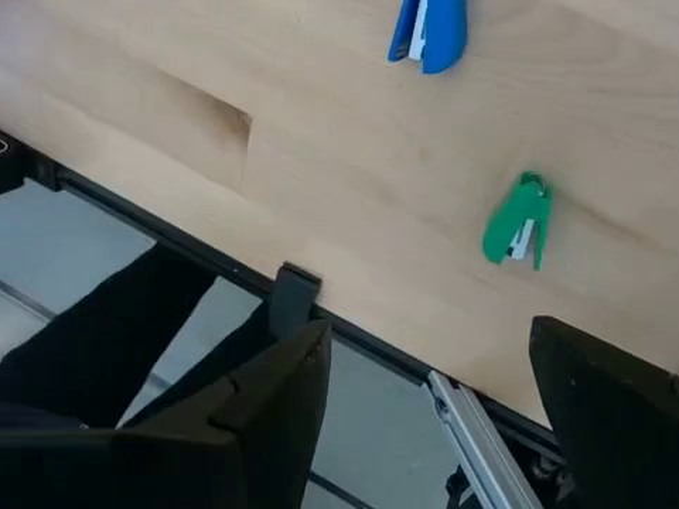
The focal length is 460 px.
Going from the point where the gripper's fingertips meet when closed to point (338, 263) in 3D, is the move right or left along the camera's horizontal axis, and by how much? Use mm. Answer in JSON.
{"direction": "left", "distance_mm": 21}

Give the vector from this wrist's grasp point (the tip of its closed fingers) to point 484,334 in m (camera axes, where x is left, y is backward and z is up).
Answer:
(-0.054, -0.125, -0.023)

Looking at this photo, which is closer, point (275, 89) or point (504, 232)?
point (504, 232)

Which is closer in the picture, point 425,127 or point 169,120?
point 425,127

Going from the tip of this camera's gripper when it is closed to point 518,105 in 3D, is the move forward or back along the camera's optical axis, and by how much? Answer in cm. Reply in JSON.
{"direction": "forward", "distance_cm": 6.5}

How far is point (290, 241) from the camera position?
10.17 inches

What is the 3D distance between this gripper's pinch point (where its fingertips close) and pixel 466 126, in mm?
111

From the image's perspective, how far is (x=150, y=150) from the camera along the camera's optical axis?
269 millimetres

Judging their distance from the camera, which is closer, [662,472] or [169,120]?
[662,472]

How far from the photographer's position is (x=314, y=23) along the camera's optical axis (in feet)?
0.631

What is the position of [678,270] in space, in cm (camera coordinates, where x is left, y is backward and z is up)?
(-14.1, -17.5, -0.7)

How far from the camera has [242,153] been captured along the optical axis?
0.242 meters

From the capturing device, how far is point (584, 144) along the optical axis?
169 millimetres

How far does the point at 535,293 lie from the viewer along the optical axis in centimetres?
20.9

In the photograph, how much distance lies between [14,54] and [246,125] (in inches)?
5.97

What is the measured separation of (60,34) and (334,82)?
0.159m

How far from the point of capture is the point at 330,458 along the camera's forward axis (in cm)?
156.3

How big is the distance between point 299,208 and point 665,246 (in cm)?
17.1

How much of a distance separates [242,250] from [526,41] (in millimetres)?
187

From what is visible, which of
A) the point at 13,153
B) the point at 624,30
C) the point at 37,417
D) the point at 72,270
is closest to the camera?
the point at 624,30

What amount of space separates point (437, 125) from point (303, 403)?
0.143 meters

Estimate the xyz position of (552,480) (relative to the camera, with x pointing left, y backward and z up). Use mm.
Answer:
(-116, -237, -124)

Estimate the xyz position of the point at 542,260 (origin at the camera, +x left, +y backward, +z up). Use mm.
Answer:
(-92, -200, -3)

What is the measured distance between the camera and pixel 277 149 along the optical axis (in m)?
0.231

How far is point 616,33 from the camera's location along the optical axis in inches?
5.79

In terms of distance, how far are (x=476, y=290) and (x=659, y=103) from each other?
0.111m

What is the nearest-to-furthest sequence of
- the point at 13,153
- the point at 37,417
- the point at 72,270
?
the point at 13,153, the point at 37,417, the point at 72,270
